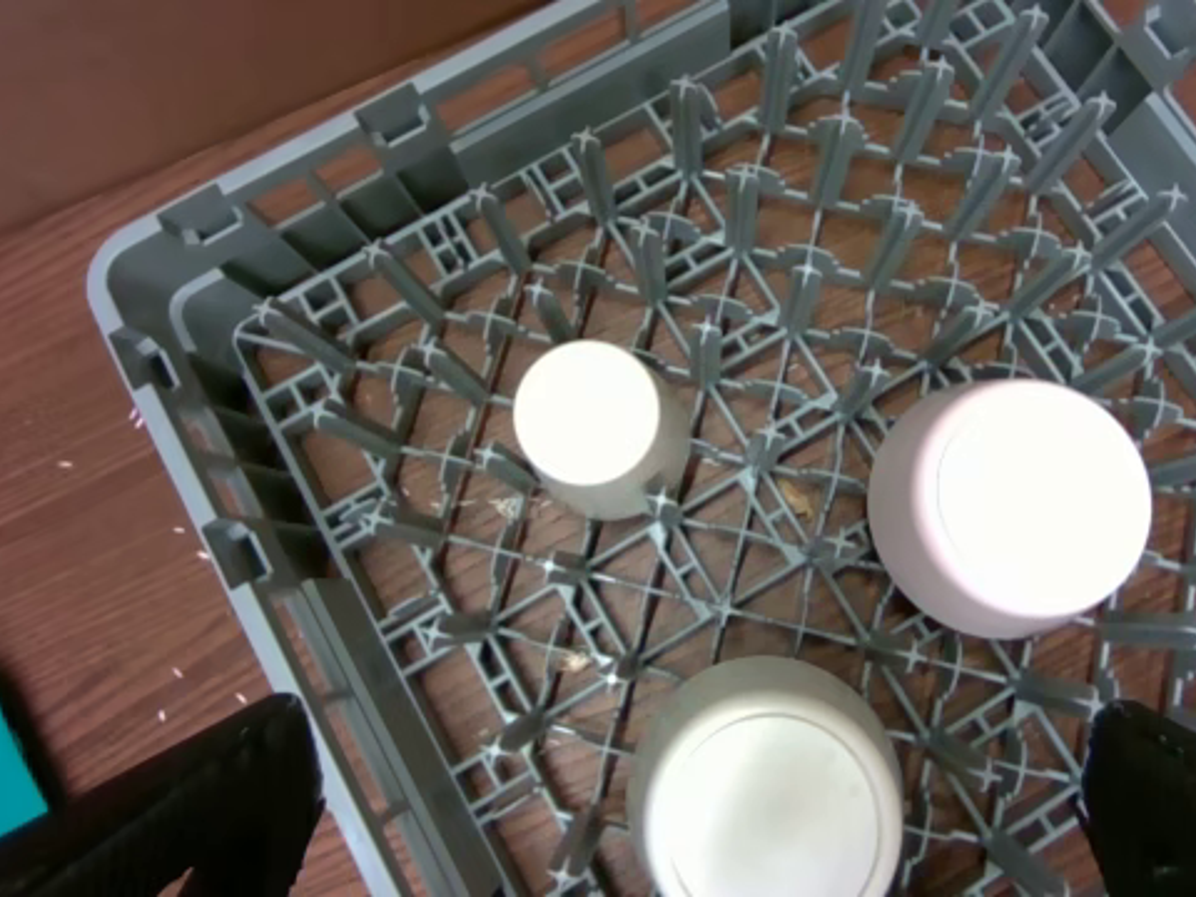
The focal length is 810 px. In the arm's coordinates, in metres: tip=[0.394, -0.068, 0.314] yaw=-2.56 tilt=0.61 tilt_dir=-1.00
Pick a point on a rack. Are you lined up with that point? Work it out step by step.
Rack: at (183, 325)
Spot straight below the gripper: (696, 626)
Gap right in the image: about -0.248 m
Gap up in the image: about 0.142 m
Image right, in the arm's axes = (cos(yaw), sin(yaw)) = (cos(-2.56), sin(-2.56)) = (-0.836, -0.549)
Image up, in the arm's axes = (-sin(yaw), cos(yaw)) = (0.549, -0.836)
Move = gap right * image right + gap up * image up = -0.248 * (-0.836, -0.549) + 0.142 * (0.549, -0.836) = (0.285, 0.017) m
New position = tip + move = (0.394, -0.068) + (0.285, 0.017) = (0.679, -0.051) m
Distance to move = sqrt(0.285^2 + 0.017^2) = 0.286 m
Lined up (within 0.02 m)? 0.286 >= 0.02, so no
